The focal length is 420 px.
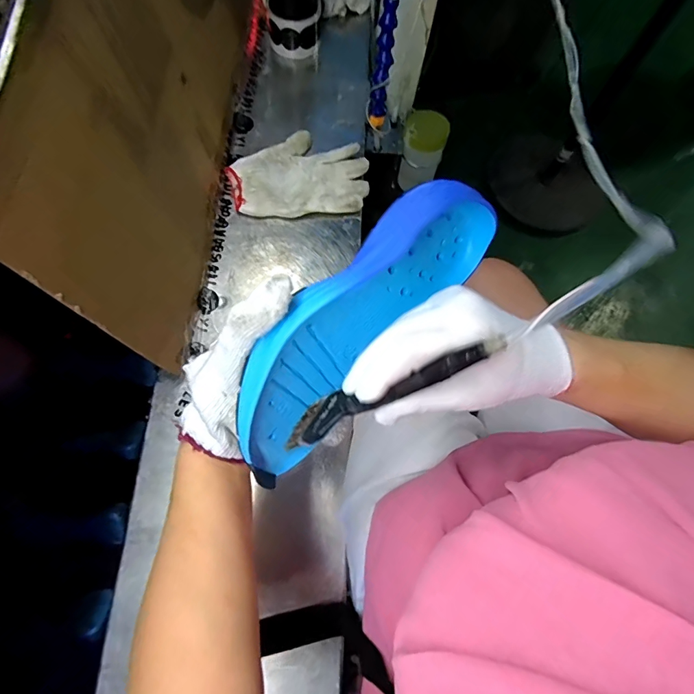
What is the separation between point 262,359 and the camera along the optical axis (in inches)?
10.15

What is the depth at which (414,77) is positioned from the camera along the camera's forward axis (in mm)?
841

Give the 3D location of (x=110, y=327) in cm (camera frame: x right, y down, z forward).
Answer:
(-20.5, -1.7, 36.1)

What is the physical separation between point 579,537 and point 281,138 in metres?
0.619

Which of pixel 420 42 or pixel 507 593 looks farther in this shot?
pixel 420 42

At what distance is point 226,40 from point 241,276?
12.72 inches

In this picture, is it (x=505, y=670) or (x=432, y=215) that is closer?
(x=505, y=670)

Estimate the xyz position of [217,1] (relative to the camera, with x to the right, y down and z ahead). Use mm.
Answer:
(-165, -440, 529)

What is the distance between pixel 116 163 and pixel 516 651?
42.5 cm

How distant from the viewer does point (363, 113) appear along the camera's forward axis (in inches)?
25.23

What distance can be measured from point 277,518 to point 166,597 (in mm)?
225

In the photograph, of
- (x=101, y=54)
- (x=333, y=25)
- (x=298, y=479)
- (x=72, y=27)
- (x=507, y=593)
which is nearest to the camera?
(x=507, y=593)

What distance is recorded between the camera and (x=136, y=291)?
1.314ft

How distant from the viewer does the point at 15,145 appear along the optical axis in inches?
9.52

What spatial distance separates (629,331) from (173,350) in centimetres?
141.9

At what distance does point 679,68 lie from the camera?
1461 millimetres

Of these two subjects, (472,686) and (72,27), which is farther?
(72,27)

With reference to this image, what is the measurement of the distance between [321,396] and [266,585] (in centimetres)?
26.8

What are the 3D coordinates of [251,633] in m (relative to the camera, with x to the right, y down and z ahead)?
(-0.060, 0.181, 0.262)

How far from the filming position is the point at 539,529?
0.235 meters

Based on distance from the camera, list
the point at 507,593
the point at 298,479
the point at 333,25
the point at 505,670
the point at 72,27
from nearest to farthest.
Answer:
the point at 505,670, the point at 507,593, the point at 72,27, the point at 298,479, the point at 333,25

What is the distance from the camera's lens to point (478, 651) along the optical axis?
202 mm

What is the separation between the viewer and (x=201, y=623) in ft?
0.801
